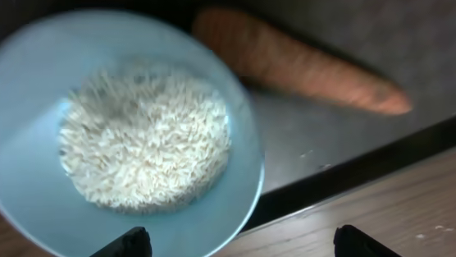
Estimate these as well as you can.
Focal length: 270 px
width (the orange carrot) = 1.0 inches
est. length of the orange carrot = 4.9 inches
the pale bowl depth = 5.0 inches
